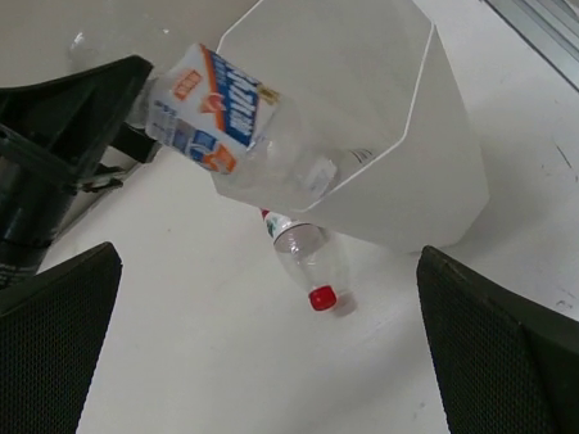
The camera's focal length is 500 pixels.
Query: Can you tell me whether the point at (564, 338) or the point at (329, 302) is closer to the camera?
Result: point at (564, 338)
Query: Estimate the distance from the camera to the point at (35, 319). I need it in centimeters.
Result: 10.2
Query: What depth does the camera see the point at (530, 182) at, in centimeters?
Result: 55.1
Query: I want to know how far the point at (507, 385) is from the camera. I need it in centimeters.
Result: 9.0
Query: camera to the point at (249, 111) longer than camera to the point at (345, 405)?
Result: No.
